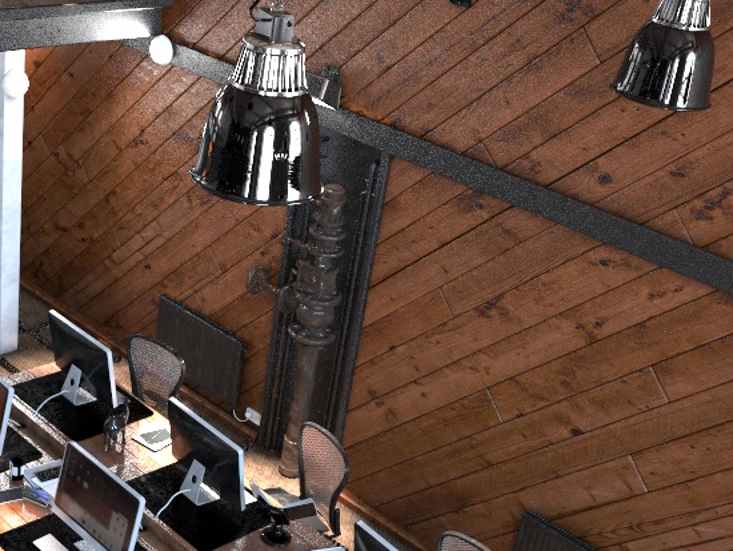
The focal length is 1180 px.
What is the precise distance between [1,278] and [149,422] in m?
2.49

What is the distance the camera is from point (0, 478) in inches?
284

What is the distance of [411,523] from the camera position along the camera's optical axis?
854cm

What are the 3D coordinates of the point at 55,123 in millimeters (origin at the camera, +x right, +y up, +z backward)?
(-2759, 1351, -10375)

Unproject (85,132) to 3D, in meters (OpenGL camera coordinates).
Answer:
(-2.42, 1.23, -10.10)

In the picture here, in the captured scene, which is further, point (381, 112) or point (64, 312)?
point (64, 312)

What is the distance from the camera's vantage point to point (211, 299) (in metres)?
9.48

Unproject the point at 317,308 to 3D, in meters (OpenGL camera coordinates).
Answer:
(-0.35, -0.24, -8.46)

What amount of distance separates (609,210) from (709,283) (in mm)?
720

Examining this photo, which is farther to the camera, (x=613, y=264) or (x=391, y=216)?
(x=391, y=216)

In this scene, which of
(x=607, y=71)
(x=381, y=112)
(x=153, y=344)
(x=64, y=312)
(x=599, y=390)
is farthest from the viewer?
(x=64, y=312)

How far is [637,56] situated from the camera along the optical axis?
541cm

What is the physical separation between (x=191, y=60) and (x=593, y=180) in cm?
345

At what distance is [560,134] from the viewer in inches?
278

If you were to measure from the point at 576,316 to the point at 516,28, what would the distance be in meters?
1.74

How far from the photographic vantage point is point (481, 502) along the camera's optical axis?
8.07 meters

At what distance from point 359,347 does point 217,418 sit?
1.77 meters

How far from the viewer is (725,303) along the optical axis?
21.7 ft

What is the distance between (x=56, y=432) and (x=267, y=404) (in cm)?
197

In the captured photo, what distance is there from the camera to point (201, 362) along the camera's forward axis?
31.5 ft

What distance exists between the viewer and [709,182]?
6535 millimetres

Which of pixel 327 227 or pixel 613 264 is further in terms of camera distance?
pixel 327 227

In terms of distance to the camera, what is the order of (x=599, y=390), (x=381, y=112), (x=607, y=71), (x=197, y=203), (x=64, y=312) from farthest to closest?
1. (x=64, y=312)
2. (x=197, y=203)
3. (x=381, y=112)
4. (x=599, y=390)
5. (x=607, y=71)
